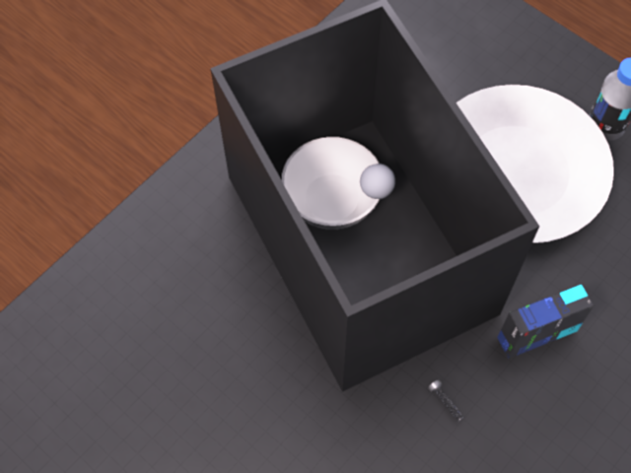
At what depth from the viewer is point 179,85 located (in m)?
2.221

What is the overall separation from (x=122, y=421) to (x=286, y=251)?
0.837 ft

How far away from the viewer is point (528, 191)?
1152 millimetres

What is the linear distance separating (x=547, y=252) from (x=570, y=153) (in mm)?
137

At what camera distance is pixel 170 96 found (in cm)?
220.8

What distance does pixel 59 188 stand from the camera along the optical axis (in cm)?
210.1

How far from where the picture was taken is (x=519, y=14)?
1276 millimetres

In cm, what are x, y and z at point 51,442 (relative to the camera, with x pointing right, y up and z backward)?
(-28.0, -21.9, -102.3)

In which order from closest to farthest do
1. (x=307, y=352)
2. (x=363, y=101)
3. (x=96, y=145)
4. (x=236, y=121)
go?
(x=236, y=121) < (x=307, y=352) < (x=363, y=101) < (x=96, y=145)

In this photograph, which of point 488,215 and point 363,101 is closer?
point 488,215

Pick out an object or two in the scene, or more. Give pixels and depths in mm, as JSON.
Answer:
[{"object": "ball", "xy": [377, 181], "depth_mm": 1067}, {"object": "bolt", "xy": [445, 398], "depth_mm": 1032}]

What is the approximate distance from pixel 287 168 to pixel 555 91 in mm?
367

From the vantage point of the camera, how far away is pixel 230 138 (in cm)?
103.6

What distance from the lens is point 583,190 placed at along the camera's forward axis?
1.144m

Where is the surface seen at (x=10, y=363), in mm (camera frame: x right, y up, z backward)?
(-336, -140, -1063)

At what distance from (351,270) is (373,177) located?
0.374ft

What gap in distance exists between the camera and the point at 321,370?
3.471ft

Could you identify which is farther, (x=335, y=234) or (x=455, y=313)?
(x=335, y=234)
